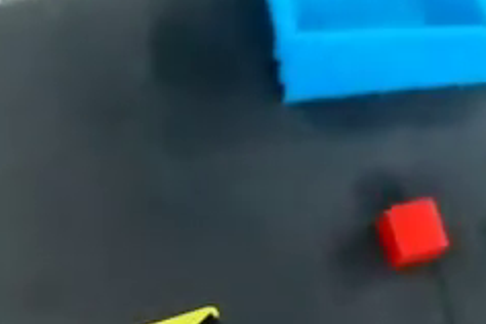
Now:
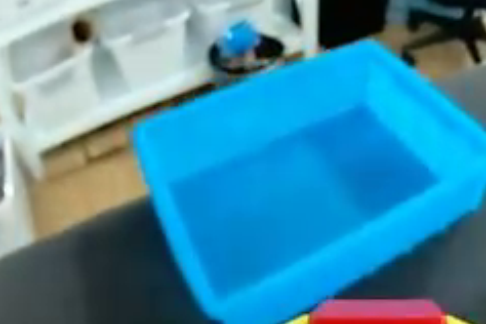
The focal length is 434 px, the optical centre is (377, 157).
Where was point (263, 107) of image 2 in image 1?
out of view
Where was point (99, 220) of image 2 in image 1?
out of view
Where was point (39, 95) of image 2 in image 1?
out of view
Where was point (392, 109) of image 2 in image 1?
out of view
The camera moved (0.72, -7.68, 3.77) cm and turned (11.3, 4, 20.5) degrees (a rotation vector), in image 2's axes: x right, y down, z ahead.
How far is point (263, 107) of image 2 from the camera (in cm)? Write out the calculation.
Same point in image 1: out of view, so can't triangulate
Estimated depth ~ 35.3 cm
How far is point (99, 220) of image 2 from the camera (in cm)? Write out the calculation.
Same point in image 1: out of view, so can't triangulate
Estimated depth ~ 30.9 cm
